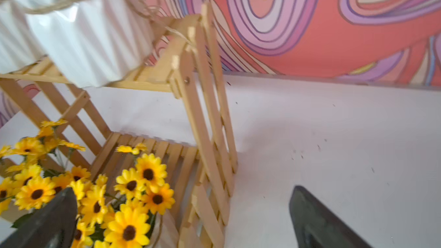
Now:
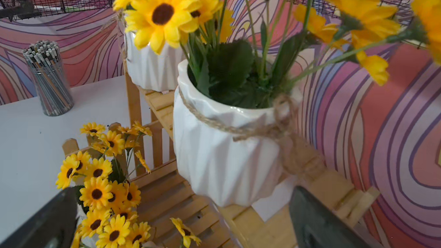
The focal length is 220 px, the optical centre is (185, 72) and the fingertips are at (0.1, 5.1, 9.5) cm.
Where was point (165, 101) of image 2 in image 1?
[45, 63]
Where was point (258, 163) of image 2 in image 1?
[114, 14]
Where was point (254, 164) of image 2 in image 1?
[112, 16]
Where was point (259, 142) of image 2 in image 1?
out of view
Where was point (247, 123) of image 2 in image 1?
out of view
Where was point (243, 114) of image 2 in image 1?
out of view
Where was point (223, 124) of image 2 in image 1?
out of view
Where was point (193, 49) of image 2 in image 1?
out of view
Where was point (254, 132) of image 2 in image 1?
out of view
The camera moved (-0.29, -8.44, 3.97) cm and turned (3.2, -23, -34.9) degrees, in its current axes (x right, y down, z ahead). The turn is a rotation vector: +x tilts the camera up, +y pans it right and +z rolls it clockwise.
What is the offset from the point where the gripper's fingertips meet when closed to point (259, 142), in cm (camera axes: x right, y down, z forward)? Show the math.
Same point in image 1: out of view, so can't triangulate
Estimated depth: about 12.4 cm
Right of the camera: about 4.2 cm
Down from the camera: about 3.7 cm
Offset = (right, down, depth) - fingertips = (4.2, 3.7, 12.4) - (0.1, 5.1, 9.5) = (4.1, -1.4, 2.9) cm
Between the fingers? no
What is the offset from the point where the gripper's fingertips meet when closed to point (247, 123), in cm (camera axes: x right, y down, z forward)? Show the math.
Same point in image 1: out of view, so can't triangulate
Estimated depth: about 12.0 cm
Right of the camera: about 3.4 cm
Down from the camera: about 2.6 cm
Offset = (right, down, depth) - fingertips = (3.4, 2.6, 12.0) - (0.1, 5.1, 9.5) = (3.3, -2.5, 2.5) cm
Between the fingers? no
